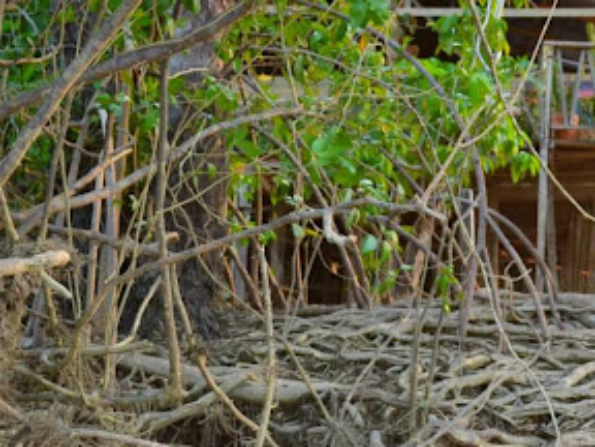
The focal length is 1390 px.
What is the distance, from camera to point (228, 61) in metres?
6.21

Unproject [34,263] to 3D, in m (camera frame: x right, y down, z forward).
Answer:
(-0.50, 0.08, 2.75)

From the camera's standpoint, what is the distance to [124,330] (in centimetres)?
613

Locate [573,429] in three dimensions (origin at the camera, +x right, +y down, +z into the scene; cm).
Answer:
(100, 75, 502)

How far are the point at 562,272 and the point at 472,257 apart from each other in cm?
1047

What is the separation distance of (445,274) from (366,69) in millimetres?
1185

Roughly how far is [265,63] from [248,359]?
71.6 inches

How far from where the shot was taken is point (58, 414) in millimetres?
3768

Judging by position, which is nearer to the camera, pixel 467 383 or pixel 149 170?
pixel 149 170

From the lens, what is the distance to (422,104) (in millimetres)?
6284

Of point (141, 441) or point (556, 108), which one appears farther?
point (556, 108)

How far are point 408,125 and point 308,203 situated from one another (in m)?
1.66

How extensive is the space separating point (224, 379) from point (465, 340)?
122cm

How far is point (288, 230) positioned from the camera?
10.9 metres

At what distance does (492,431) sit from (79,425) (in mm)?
1601

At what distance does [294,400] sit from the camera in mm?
5210

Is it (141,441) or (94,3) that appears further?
(94,3)

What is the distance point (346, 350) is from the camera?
5.73 m

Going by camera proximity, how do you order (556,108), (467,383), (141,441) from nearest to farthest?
(141,441) < (467,383) < (556,108)

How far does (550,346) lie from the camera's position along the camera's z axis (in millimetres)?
5785

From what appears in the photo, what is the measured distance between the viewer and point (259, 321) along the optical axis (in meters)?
6.34

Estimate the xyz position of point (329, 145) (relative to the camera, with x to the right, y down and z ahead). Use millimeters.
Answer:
(123, -297, 5354)

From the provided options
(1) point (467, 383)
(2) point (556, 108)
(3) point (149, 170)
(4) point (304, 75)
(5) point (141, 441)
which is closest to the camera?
(5) point (141, 441)
